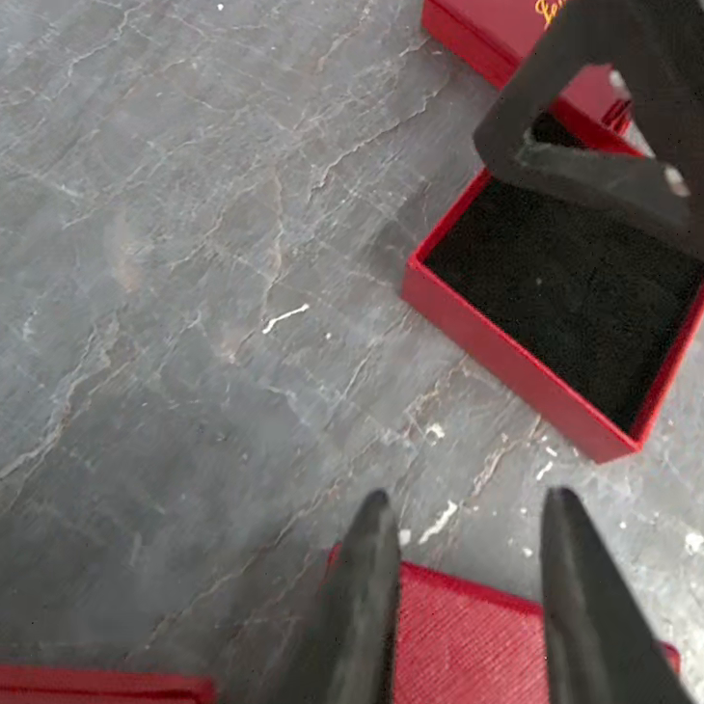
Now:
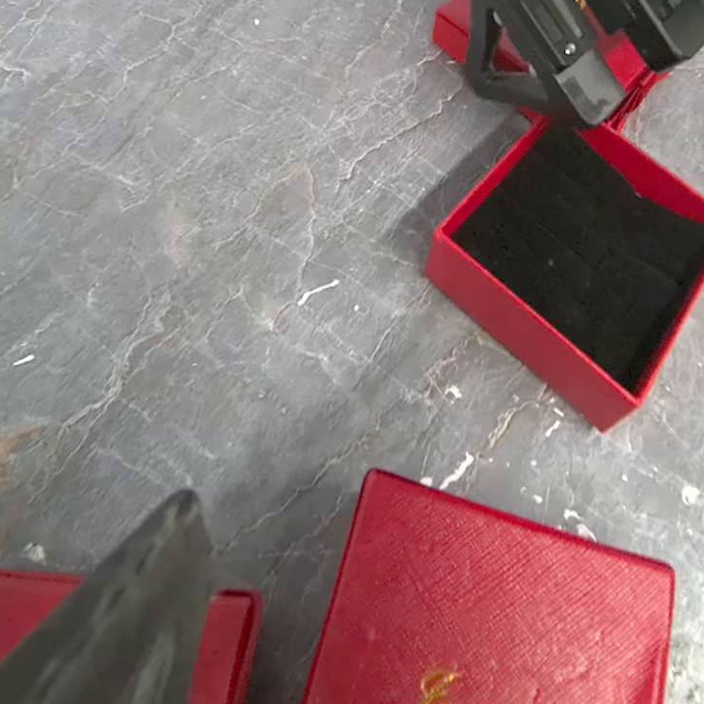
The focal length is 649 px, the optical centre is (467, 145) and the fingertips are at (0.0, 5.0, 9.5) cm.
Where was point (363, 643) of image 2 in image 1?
out of view
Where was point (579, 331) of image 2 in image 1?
[571, 360]
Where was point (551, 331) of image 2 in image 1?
[540, 367]
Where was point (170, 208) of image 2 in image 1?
[119, 223]
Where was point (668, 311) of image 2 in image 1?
[669, 334]
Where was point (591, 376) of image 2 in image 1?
[585, 416]
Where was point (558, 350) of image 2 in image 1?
[549, 388]
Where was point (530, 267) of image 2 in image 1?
[516, 287]
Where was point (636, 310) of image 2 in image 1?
[634, 332]
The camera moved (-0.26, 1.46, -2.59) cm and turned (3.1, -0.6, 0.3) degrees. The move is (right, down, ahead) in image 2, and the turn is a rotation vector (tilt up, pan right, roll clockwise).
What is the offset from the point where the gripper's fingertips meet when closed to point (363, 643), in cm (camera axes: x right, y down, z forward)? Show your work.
Match in image 1: out of view, so can't triangulate
Depth ≈ 15.1 cm
Right of the camera ≈ -2.4 cm
Down from the camera ≈ 10.9 cm
Offset = (right, down, depth) - fingertips = (-2.4, 10.9, 15.1) - (0.0, 5.0, 9.5) = (-2.4, 5.9, 5.6) cm
Would closing now pinch that exact spot? no
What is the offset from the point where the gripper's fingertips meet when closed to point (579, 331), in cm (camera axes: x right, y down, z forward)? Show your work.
Match in image 1: (571, 360)
Lens distortion: small
Without the rotation = (571, 360) rotated by (-3.1, 0.6, -0.3) degrees = (581, 400)
Shift in y = 400 - 331 = 69 px
Pixels from centre = 400 - 145 = 255 px
Depth = (focal length · move down - pixels from centre · move ahead) / shift = (649 · 1.46 - 255 · (-2.59)) / 69 = (947.54 - (-660.45)) / 69 = 1607.99 / 69 = 23.3 cm
Right of the camera ≈ 4.0 cm
Down from the camera ≈ 6.3 cm
Offset = (right, down, depth) - fingertips = (4.0, 6.3, 23.3) - (0.0, 5.0, 9.5) = (4.0, 1.3, 13.8) cm
Would closing now pinch that exact spot? no
